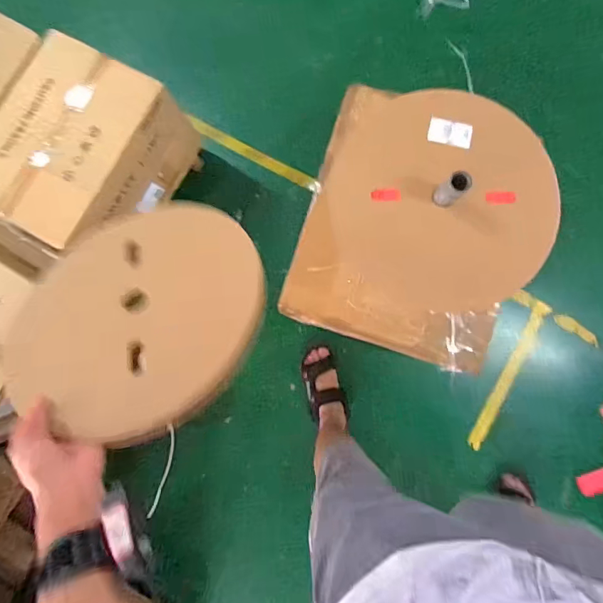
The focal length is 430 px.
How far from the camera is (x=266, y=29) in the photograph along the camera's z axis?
130.6 cm

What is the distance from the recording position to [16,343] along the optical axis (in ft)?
2.026

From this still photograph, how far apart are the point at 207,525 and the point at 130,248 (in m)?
0.984

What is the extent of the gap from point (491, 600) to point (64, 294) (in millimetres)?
647

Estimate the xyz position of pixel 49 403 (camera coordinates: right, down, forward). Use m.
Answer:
(-0.309, 0.118, 0.554)

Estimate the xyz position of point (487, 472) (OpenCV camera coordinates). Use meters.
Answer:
(0.522, 0.460, 1.270)

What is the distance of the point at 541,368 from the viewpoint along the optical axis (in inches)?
50.90

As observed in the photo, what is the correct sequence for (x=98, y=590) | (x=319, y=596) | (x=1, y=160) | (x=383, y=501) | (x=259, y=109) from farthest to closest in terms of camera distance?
(x=259, y=109) > (x=1, y=160) > (x=383, y=501) > (x=319, y=596) > (x=98, y=590)

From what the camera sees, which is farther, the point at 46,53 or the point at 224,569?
the point at 224,569

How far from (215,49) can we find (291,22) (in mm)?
284

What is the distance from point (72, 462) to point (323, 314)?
1.966 ft

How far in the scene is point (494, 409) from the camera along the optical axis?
128.4 centimetres

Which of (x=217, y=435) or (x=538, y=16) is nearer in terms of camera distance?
(x=217, y=435)

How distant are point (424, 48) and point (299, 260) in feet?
2.902

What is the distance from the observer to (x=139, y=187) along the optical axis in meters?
1.039

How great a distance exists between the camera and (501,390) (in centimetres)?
128.5

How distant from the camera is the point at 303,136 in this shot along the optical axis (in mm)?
1426

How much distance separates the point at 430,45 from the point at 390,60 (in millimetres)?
133

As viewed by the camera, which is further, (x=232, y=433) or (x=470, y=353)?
(x=232, y=433)

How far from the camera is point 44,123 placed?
922mm

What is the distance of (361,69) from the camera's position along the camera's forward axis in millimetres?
1330

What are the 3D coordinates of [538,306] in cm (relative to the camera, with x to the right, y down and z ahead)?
(70.7, 0.4, 127.5)

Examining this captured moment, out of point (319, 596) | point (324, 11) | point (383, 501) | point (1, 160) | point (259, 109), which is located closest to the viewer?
point (319, 596)
